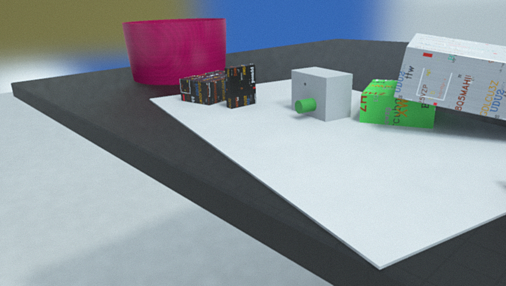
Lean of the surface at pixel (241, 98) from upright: 0 deg
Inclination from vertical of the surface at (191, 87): 0 deg
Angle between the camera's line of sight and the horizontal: 19 deg
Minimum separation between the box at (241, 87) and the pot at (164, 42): 0.183 m
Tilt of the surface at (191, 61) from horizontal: 85 deg
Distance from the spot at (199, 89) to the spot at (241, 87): 0.060 m
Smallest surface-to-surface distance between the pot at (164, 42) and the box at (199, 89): 0.087 m
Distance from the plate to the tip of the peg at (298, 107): 0.019 m
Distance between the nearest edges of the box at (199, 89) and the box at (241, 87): 0.027 m
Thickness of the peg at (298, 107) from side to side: 0.015 m
